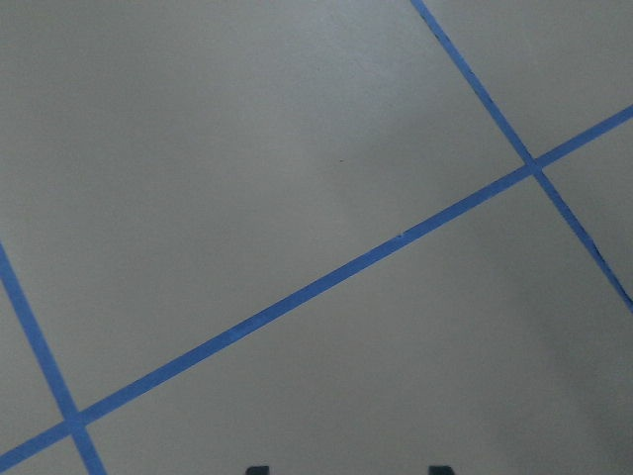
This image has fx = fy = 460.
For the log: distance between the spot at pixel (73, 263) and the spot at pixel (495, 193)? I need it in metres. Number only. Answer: 0.330
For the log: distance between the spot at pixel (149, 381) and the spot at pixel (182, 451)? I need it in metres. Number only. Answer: 0.052
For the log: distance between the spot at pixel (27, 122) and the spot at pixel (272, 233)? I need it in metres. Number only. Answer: 0.210
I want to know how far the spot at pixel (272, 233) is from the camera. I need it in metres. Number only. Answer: 0.352
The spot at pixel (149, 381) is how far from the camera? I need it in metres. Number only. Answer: 0.318
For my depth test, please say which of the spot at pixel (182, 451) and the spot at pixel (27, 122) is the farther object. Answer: spot at pixel (27, 122)
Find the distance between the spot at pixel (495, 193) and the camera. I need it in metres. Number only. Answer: 0.378
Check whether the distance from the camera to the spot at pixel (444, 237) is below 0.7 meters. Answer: Yes
